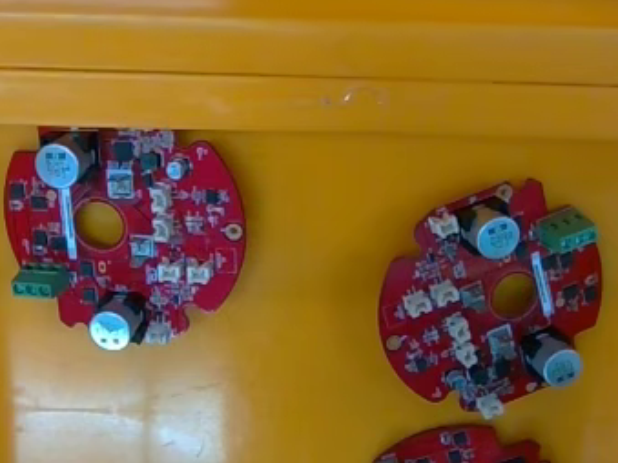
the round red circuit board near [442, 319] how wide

9 centimetres.

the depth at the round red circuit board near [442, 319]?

27 centimetres.

